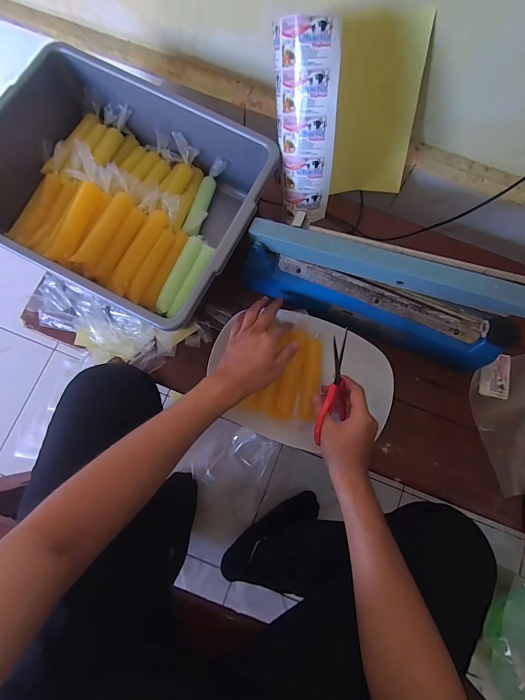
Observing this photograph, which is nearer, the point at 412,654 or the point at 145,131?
the point at 412,654

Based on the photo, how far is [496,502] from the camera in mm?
503

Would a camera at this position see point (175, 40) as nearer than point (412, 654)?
No

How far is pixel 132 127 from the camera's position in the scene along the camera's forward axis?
1.868 feet

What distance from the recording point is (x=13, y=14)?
0.604 meters

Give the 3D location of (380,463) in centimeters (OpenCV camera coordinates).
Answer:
(18.3, 17.6, 51.9)

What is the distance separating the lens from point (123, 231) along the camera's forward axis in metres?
0.492

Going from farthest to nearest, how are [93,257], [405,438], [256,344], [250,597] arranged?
[250,597], [405,438], [93,257], [256,344]

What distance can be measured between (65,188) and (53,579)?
528 millimetres

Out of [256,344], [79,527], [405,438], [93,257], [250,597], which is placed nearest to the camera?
[79,527]

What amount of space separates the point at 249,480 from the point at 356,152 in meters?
0.694

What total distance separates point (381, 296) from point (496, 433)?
0.286 meters

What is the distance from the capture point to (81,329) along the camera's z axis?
1.749ft

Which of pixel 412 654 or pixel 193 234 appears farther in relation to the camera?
pixel 193 234

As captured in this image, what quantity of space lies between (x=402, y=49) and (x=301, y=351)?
0.429 m

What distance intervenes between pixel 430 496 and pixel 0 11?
43.26 inches

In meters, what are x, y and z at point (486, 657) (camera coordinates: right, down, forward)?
(0.382, 0.525, 0.572)

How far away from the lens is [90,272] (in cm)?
47.6

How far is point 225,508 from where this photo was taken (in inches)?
30.33

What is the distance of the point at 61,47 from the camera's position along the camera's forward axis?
48.5 cm

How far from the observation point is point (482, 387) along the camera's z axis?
539mm

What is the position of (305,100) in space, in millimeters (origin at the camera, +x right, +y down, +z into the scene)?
(53, -308, 412)

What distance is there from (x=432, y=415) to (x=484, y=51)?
526 mm
